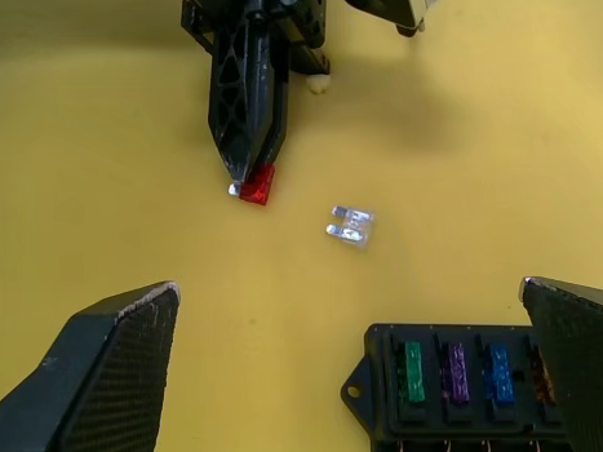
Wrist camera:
the spot at pixel (381,404) z-depth (m) ... 0.160
the spot at pixel (140,331) z-depth (m) ... 0.080
the fuse box at (475,393) z-depth (m) ... 0.159
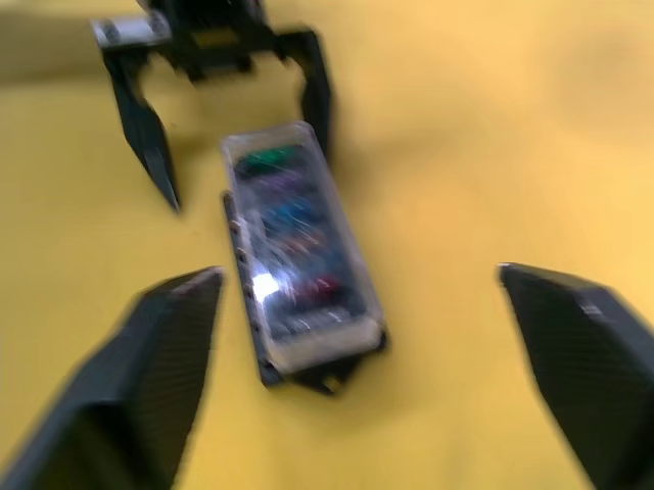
the covered box at (297,251) z-depth (m) ... 0.142
the spot at pixel (417,346) z-depth (m) ... 0.155
the spot at pixel (150,113) z-depth (m) ... 0.181
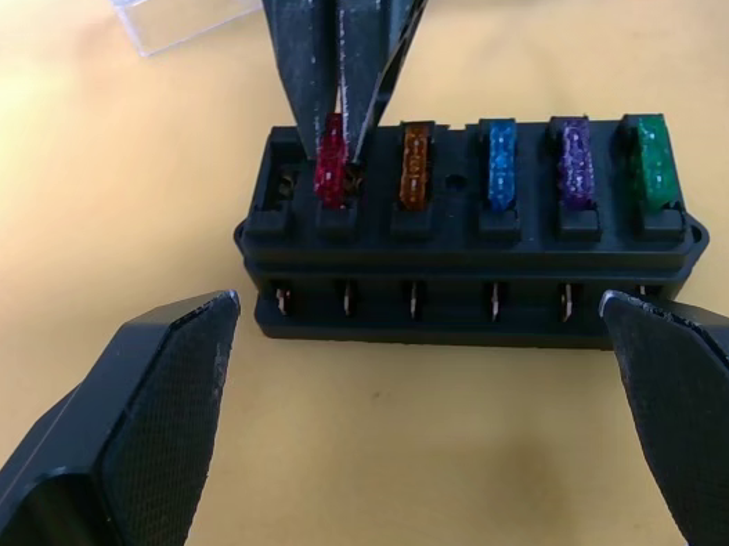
the spot at pixel (267,537) z-depth (m) ... 0.111
the spot at pixel (536,228) z-depth (m) ... 0.113
the spot at pixel (93,29) z-depth (m) ... 0.216
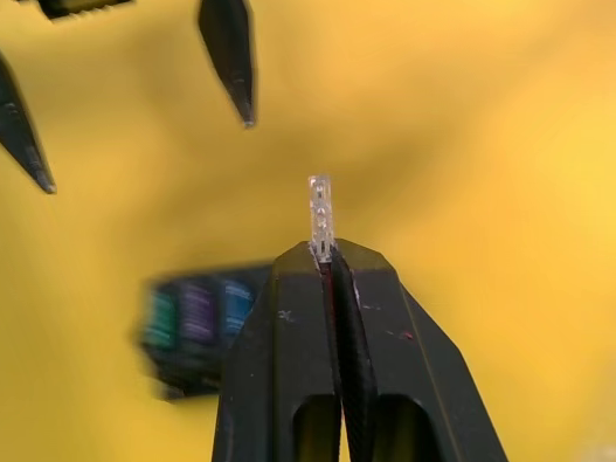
the pale grey fuse at (319,214) z-depth (m) ... 0.099
the spot at pixel (441,358) z-depth (m) ... 0.067
the spot at pixel (316,231) z-depth (m) ... 0.096
